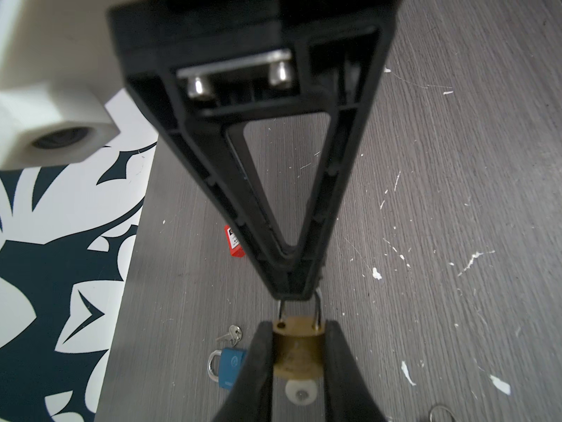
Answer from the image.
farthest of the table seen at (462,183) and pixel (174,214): pixel (174,214)
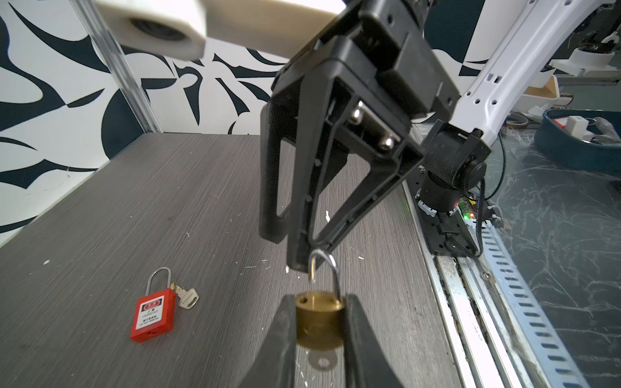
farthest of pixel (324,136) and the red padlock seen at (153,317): the red padlock seen at (153,317)
